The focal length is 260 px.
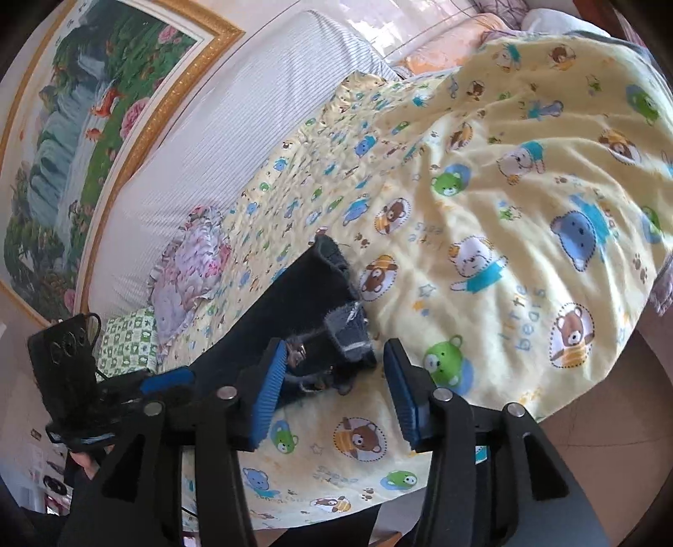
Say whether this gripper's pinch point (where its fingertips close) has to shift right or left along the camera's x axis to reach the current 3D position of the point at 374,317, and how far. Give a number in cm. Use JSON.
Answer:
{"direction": "right", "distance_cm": 2.2}

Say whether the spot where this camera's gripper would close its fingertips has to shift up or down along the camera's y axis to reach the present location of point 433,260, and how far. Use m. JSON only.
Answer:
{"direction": "up", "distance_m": 0.046}

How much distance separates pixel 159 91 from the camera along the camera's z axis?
0.57 m

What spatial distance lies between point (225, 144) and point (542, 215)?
2.437 ft

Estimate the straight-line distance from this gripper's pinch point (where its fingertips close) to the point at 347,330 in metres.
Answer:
0.01

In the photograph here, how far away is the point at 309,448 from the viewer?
0.14m

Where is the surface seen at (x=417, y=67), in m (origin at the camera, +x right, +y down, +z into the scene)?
(0.272, -0.685, 0.605)

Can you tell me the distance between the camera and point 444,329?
114 mm

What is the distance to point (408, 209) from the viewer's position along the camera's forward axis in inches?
6.94

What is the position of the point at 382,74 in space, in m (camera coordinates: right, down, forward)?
(0.136, -0.577, 0.559)

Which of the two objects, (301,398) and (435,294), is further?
(301,398)

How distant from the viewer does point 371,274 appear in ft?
0.56

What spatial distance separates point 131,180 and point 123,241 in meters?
0.20

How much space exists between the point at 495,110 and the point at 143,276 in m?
0.99

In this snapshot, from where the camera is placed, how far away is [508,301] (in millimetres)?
97

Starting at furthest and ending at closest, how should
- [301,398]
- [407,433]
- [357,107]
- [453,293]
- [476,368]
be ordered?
[357,107], [301,398], [453,293], [476,368], [407,433]

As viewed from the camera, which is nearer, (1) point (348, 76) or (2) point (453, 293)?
(2) point (453, 293)

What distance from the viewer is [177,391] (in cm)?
15.9

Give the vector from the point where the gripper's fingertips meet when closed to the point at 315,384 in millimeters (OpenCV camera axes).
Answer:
(-13, 28, 18)

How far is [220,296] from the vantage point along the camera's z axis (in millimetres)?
491

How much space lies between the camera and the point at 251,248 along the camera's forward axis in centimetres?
44.9

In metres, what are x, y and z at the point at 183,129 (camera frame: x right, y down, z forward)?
(-0.446, -0.436, 0.577)

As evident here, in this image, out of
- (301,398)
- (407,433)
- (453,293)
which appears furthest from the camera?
(301,398)

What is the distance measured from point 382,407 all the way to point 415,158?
7.35 inches

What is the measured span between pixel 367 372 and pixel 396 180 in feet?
0.51

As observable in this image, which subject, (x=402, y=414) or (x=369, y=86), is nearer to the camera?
(x=402, y=414)

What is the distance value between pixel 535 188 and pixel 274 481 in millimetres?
257
